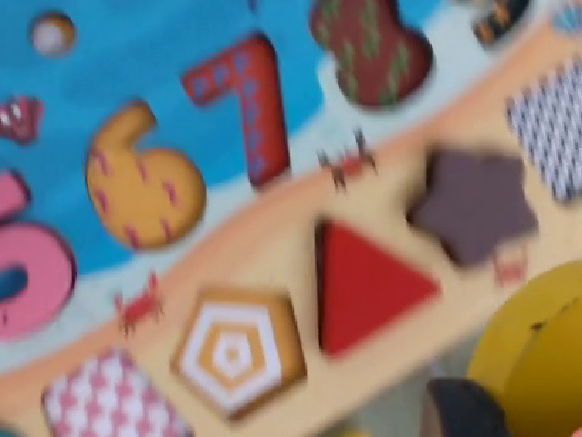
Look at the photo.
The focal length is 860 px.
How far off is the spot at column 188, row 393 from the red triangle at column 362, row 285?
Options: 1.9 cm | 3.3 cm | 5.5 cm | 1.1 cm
5.5 cm
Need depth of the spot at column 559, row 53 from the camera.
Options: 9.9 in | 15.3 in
9.9 in
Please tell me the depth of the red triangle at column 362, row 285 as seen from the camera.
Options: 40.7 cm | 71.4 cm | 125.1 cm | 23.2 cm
23.2 cm
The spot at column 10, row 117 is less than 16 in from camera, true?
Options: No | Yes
Yes
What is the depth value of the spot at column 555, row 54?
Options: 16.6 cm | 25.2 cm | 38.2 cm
25.2 cm
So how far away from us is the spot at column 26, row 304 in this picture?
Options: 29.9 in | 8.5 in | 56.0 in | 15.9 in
8.5 in
